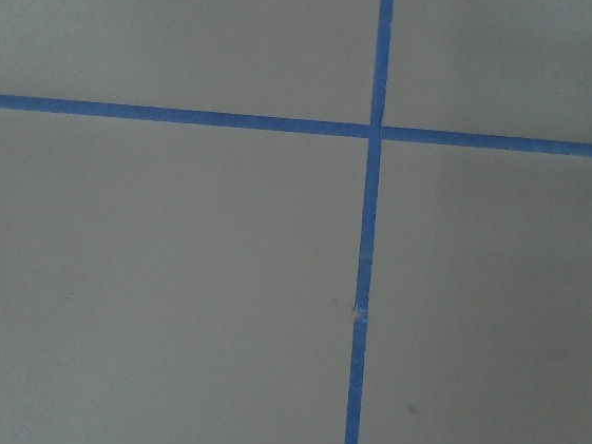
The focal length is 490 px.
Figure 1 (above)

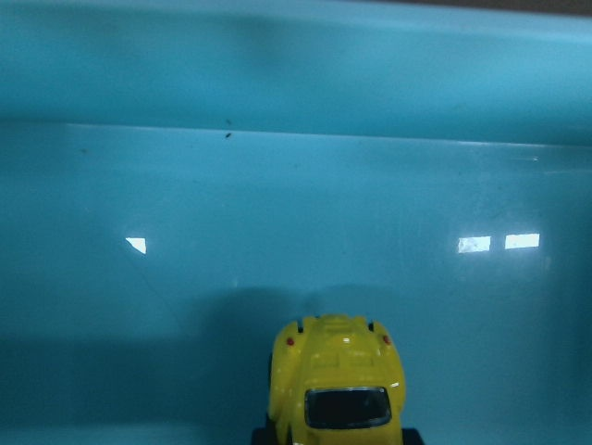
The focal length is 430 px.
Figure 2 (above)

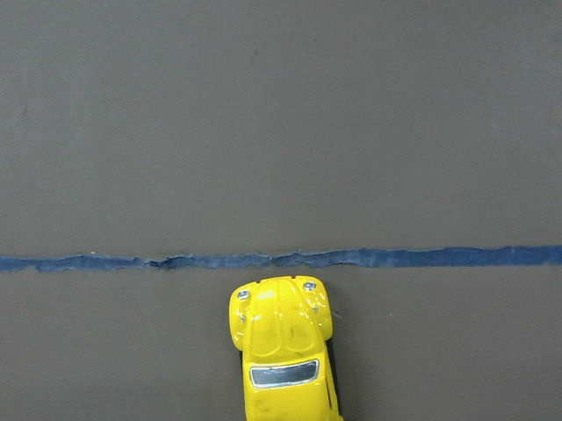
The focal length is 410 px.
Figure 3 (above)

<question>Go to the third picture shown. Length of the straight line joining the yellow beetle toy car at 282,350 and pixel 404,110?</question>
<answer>13.3 cm</answer>
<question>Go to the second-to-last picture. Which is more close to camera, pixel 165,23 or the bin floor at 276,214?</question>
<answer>Pixel 165,23</answer>
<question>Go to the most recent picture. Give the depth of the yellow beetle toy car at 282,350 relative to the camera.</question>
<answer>17.8 cm</answer>
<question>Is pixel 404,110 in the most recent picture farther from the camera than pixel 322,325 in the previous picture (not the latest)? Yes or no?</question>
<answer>Yes</answer>
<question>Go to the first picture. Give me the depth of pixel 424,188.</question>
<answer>36.8 cm</answer>
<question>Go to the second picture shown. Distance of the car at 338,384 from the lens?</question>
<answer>12.5 cm</answer>
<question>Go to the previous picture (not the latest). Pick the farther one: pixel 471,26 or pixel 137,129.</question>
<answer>Pixel 137,129</answer>
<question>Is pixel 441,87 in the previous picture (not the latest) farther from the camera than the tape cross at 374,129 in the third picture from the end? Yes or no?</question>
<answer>No</answer>
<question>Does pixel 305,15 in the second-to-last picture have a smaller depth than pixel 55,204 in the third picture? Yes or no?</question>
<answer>Yes</answer>
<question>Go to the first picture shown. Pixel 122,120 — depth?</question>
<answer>36.0 cm</answer>
